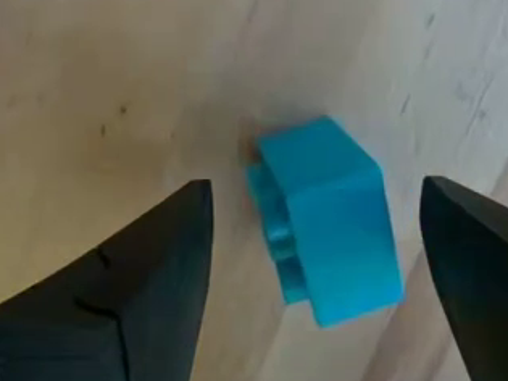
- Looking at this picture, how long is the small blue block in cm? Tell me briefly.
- Around 4.4 centimeters long.
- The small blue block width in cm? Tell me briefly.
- About 2.5 centimeters, judging by the image.
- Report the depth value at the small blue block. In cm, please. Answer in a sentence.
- The camera is 10.3 centimeters from the small blue block.
